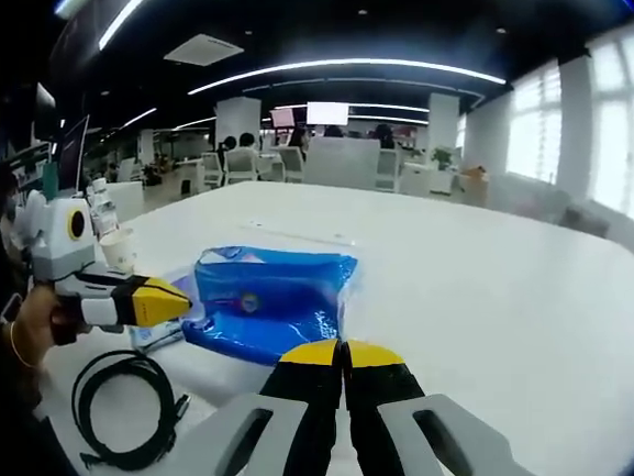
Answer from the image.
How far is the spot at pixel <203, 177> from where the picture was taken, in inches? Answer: 138.0 in
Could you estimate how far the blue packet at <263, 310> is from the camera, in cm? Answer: 15.5 cm
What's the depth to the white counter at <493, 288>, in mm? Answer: 297 mm
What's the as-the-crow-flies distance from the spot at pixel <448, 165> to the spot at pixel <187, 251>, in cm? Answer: 350.6 cm
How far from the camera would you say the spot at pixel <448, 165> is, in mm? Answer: 2927 mm
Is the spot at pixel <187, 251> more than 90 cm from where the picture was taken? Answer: No
